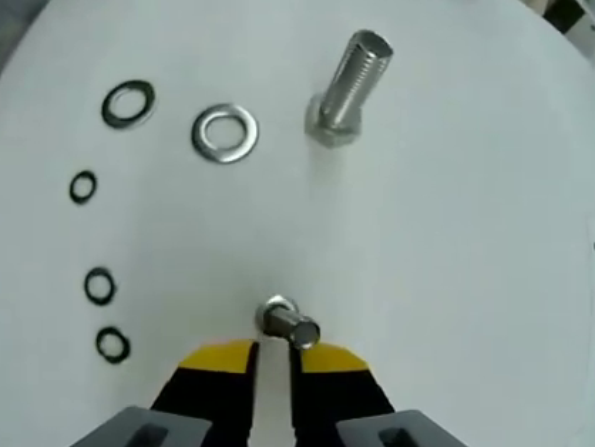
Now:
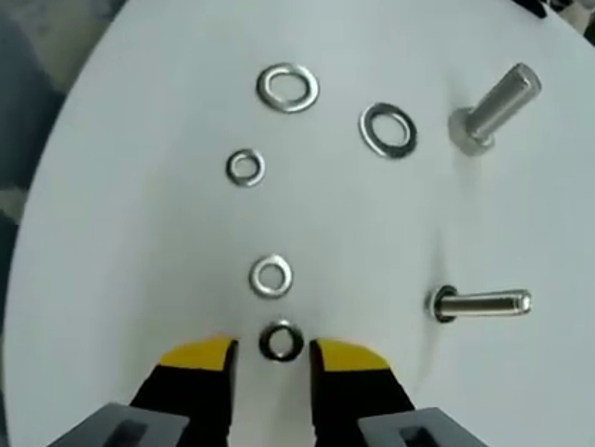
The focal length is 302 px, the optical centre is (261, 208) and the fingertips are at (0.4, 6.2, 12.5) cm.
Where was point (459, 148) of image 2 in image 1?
[316, 141]
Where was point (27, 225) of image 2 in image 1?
out of view
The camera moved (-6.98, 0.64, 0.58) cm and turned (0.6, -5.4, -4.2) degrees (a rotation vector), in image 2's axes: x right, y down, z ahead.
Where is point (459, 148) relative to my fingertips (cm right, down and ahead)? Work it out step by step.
Match in image 1: (316, 141)
Lens distortion: too large to triangulate
Depth ≈ 15.3 cm
Right of the camera ≈ 12.0 cm
Down from the camera ≈ -3.6 cm
From the fingertips = (right, down, depth) − fingertips = (12.0, -3.6, 15.3) − (0.4, 6.2, 12.5) = (11.6, -9.8, 2.8) cm
Between the fingers? no
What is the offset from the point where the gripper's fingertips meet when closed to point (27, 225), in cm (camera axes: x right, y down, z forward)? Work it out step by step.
Match in image 1: out of view, so can't triangulate
Depth ≈ 13.6 cm
Right of the camera ≈ -13.5 cm
Down from the camera ≈ 1.0 cm
From the fingertips = (right, down, depth) − fingertips = (-13.5, 1.0, 13.6) − (0.4, 6.2, 12.5) = (-13.9, -5.2, 1.1) cm
Between the fingers? no
